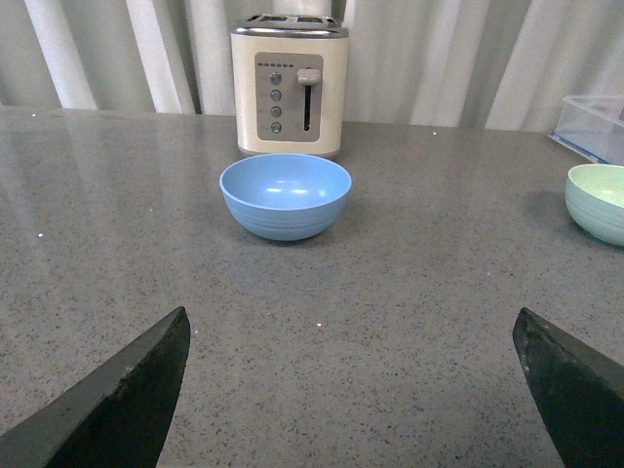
- From the tips of the fingers, how far is it to the blue bowl located at 285,195?
- The blue bowl located at 285,195 is 38.3 cm away.
